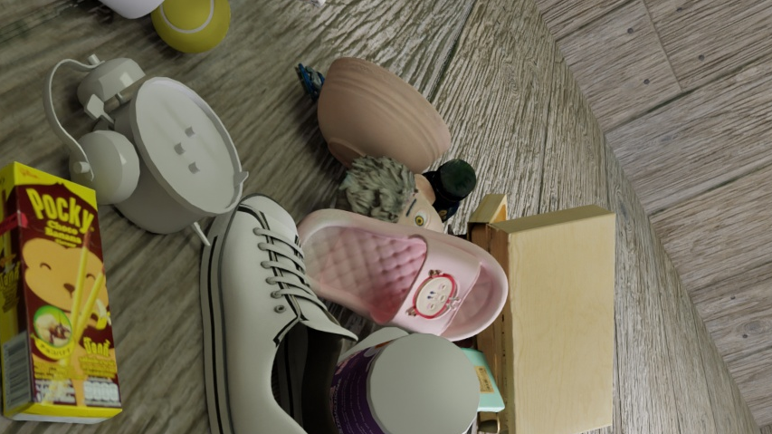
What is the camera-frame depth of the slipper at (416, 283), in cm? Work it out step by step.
Edge pixels: (300, 244), (508, 292)
Actual size parallel to the image plane: about 19.5 cm
Size in the image = sqrt((508 - 300)^2 + (292 - 244)^2) = 213 px
Focal length: about 830 px
Depth = focal length * actual size / size in the image = 830 * 19.5 / 213 = 76.0 cm
